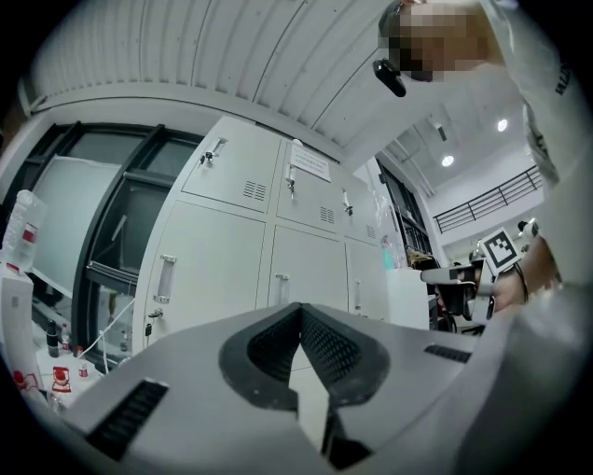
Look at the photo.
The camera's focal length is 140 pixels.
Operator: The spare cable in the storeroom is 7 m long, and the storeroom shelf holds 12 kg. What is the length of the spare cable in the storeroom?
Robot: The spare cable is 7 m long.
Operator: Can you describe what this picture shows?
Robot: A fisheye view past a gripper's dark textured jaws shows a bank of pale lockers beside dark-framed windows, with a person in a light top leaning in on the right.
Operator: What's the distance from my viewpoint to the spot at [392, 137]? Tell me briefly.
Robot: 113.5 centimetres.
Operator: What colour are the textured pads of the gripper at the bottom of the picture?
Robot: Black
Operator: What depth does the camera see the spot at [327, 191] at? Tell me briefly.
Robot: 59.6 centimetres.
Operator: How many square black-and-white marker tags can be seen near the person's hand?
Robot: There is one marker tag.
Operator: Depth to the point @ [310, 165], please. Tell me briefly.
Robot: The camera is 60.0 centimetres from the point @ [310, 165].
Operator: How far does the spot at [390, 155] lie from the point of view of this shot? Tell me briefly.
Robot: Roughly 347.4 centimetres.
